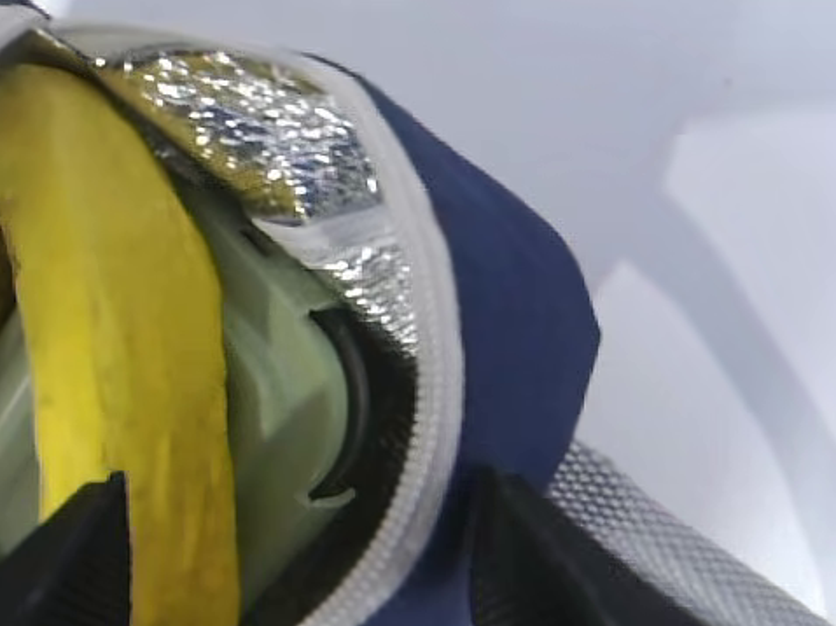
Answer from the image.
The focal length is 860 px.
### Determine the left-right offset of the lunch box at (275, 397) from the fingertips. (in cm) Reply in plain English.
Compared with the fingertips, the lunch box at (275, 397) sits off to the side by 0.3 cm to the left.

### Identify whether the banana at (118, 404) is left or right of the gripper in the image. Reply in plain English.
Compared with the jaws, the banana at (118, 404) is off to the left.

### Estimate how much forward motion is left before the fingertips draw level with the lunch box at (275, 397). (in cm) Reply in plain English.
Moving straight along its axis, the tool tip reaches the level of the lunch box at (275, 397) after 6.9 cm.

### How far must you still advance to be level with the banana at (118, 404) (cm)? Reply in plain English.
The forward offset of the banana at (118, 404) from the gripper's fingertips along the tool axis is 5.1 cm.

